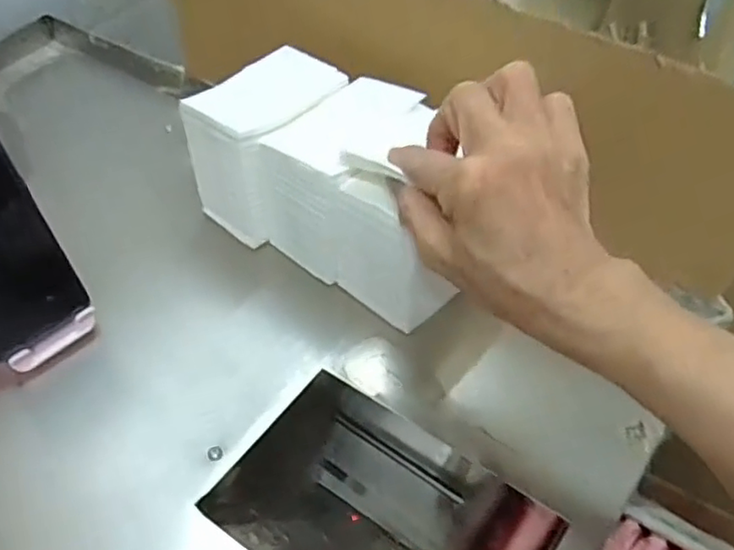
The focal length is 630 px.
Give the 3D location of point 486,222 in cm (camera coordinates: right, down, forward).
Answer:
(5.3, -2.3, 30.3)

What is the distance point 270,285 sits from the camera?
0.48 metres

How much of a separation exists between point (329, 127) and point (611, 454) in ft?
0.89

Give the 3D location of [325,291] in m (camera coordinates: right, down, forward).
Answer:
(-0.032, 0.014, 0.467)

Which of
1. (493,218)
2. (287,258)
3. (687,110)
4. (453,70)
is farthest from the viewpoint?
(287,258)

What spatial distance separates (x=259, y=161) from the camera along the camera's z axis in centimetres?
42.7

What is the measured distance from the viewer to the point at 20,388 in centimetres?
40.7

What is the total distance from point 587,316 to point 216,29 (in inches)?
15.99

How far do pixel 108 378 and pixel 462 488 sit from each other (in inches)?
11.12

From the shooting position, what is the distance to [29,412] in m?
0.41

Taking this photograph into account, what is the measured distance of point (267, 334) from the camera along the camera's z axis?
46.6 centimetres

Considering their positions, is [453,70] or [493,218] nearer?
[493,218]

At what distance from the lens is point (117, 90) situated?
606 millimetres

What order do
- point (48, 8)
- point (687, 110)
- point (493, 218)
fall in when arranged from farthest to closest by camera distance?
point (48, 8) → point (687, 110) → point (493, 218)

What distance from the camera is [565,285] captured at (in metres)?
0.30

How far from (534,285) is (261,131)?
0.707 feet

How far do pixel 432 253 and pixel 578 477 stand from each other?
6.87 inches

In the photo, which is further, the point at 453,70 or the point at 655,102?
the point at 453,70

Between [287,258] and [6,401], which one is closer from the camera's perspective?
[6,401]

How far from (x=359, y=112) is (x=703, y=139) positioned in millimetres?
198

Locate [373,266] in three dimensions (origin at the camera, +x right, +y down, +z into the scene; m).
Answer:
(0.003, -0.004, 0.421)

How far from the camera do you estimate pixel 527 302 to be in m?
0.30

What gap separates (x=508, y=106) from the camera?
326 millimetres
